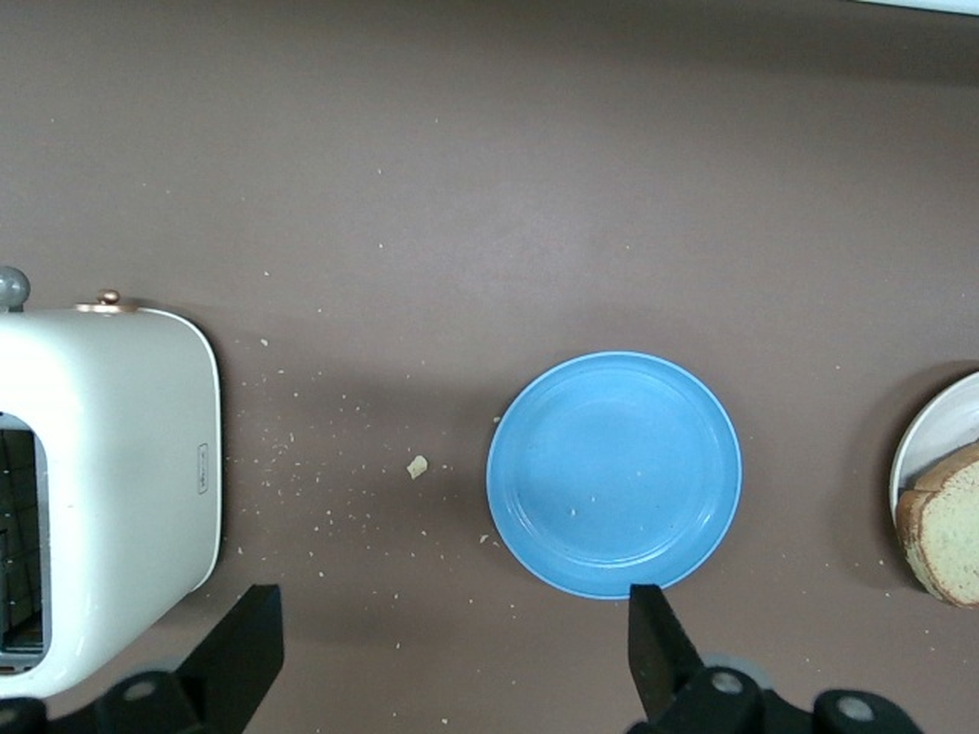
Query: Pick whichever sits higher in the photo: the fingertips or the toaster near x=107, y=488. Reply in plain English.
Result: The toaster near x=107, y=488 is higher in the photo.
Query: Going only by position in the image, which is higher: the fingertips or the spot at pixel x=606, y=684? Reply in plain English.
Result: In the image, the fingertips appear higher than the spot at pixel x=606, y=684.
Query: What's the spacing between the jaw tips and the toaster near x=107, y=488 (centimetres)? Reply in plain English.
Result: Estimated at 27.0 cm.
